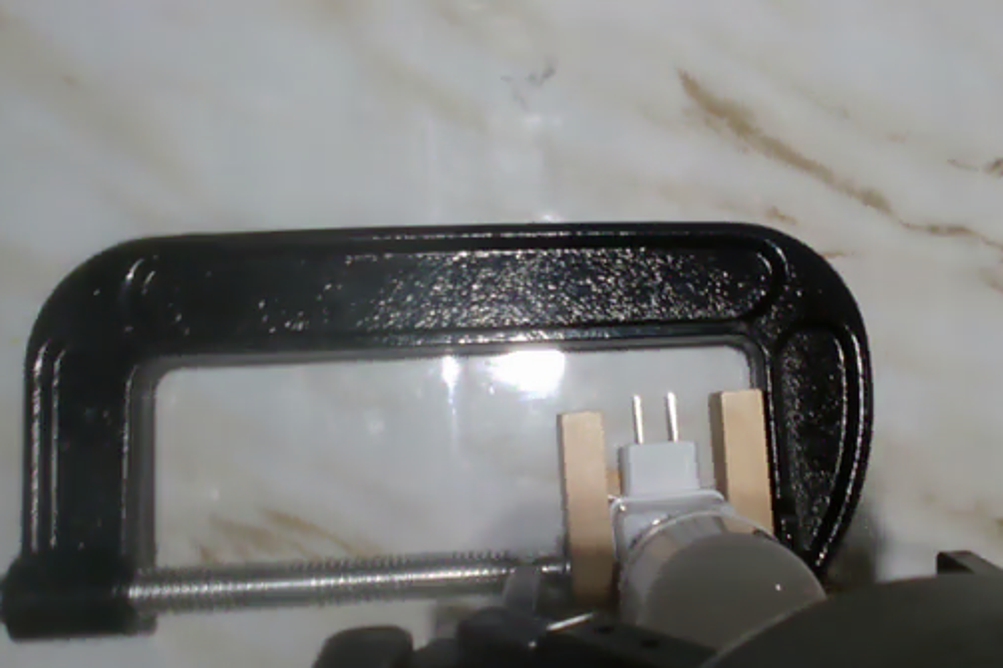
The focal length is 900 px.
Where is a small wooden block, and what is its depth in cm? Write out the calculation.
Position in the image: (738, 435)
Endpoints: (714, 464), (765, 460)
Apparent span = √((765 − 714)² + (464 − 460)²) = 51 px
True span ≈ 1.8 cm
Depth = focal length × true span ÷ apparent span = 900 × 1.8 ÷ 51 = 31.8 cm
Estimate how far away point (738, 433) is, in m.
0.313
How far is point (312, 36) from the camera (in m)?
0.341
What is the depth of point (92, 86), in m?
0.334
